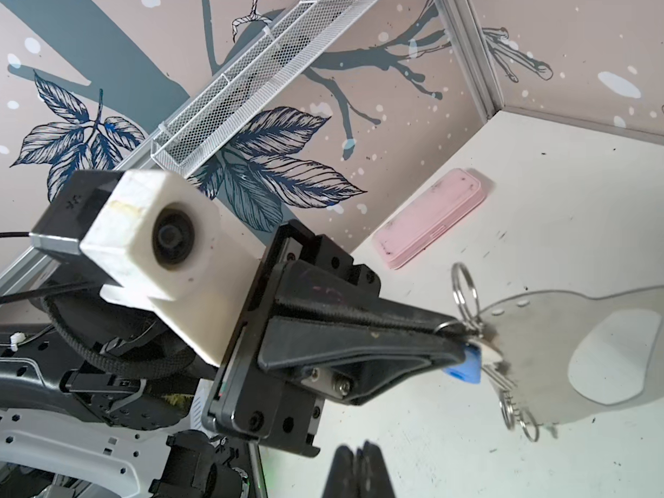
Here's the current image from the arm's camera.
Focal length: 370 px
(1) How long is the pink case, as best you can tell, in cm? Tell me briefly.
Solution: I'd guess 20.2 cm.
